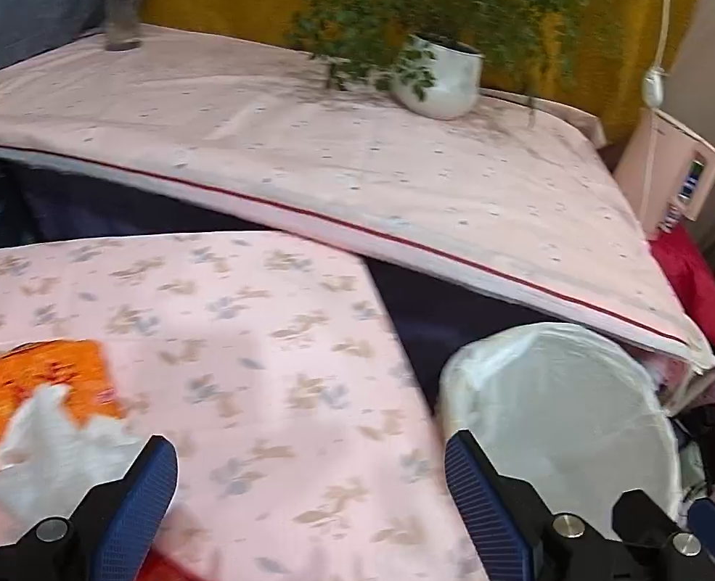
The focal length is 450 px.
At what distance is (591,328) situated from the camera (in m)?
0.445

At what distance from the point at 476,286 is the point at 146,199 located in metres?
0.397

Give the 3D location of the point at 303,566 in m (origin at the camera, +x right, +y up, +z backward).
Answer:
(-0.028, -0.164, -0.228)

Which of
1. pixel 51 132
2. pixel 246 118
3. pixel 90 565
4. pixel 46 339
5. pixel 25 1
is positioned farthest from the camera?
pixel 25 1

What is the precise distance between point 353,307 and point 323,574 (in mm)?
234

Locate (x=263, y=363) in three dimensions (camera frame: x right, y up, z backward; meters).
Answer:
(-0.072, -0.056, -0.334)

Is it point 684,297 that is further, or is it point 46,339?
point 684,297

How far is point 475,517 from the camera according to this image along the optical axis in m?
0.094

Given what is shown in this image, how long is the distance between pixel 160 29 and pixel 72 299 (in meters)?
1.003

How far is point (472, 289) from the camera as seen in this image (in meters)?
0.445

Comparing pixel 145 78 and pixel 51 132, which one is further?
pixel 145 78

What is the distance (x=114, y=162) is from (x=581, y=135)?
36.40 inches

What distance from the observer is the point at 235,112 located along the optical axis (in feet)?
1.973

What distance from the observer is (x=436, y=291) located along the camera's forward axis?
49.6cm

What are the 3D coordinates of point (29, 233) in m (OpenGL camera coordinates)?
(-0.614, 0.119, -0.675)

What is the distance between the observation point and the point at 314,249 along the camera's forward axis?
0.458 m

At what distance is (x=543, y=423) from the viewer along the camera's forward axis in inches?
18.45

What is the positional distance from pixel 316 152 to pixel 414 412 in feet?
1.166

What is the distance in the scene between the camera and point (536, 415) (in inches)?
18.47

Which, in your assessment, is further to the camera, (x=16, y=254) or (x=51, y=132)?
(x=51, y=132)

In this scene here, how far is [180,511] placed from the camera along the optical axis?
0.235 meters

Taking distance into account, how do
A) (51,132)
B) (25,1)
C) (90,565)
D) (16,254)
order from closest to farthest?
(90,565)
(16,254)
(51,132)
(25,1)

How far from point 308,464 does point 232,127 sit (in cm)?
45.9
